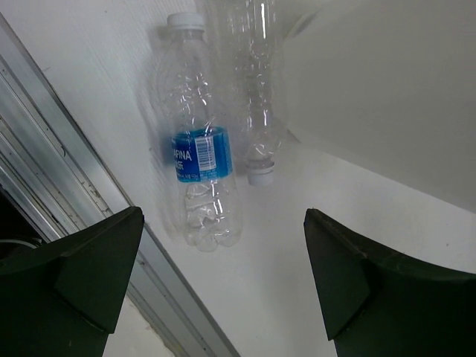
The bottle at pixel 194,109, relative to the gripper: left side or right side?
left
From the fingertips, how far forward (along the gripper axis) is the bottle at pixel 194,109?
13.6 centimetres
